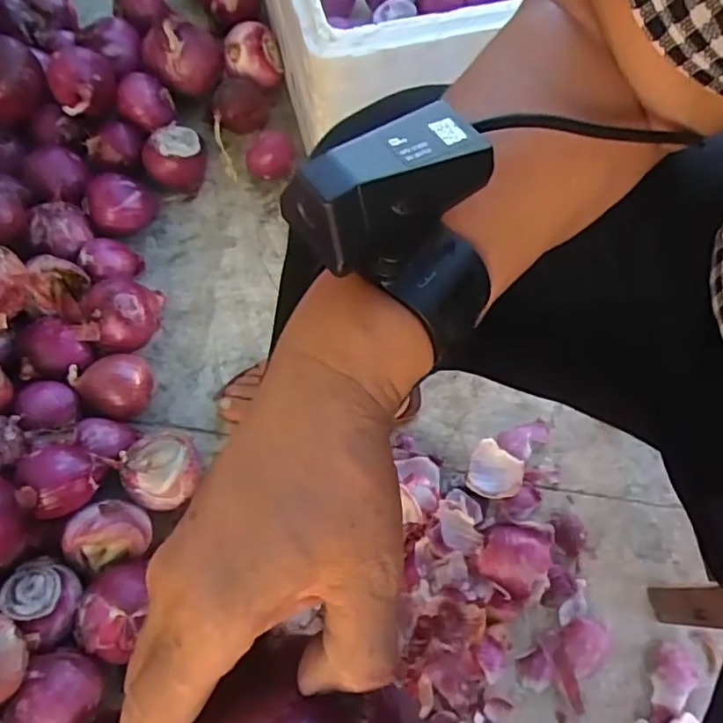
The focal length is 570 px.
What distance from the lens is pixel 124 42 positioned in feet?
2.66

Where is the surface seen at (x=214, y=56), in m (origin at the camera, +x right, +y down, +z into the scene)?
(-0.215, -0.445, 0.832)

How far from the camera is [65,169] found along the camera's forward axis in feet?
2.46

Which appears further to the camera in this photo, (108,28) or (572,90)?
(108,28)

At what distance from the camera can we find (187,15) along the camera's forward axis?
3.080 feet

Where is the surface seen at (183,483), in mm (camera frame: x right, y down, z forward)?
(-200, 137, 639)

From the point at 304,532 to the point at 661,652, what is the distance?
0.65 meters

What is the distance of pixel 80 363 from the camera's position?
690mm

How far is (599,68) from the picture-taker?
241 mm

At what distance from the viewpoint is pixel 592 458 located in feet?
2.40

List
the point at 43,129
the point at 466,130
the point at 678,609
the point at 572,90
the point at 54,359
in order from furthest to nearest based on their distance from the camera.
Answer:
the point at 43,129, the point at 54,359, the point at 678,609, the point at 572,90, the point at 466,130

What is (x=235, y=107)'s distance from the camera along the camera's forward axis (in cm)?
82.3

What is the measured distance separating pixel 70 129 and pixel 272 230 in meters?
0.30

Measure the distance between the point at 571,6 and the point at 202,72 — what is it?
73.5 centimetres

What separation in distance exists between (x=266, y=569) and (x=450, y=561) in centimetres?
54.4

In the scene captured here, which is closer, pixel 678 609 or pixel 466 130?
pixel 466 130

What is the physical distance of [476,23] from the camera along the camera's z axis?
622 mm

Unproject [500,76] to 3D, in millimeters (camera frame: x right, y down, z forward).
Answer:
(59, -122, 244)

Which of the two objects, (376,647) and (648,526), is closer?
(376,647)

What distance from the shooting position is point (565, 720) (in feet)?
2.05

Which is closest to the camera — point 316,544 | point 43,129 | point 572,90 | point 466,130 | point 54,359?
point 316,544

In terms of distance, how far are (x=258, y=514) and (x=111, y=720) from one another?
0.57 meters

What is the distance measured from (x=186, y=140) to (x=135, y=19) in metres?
0.23
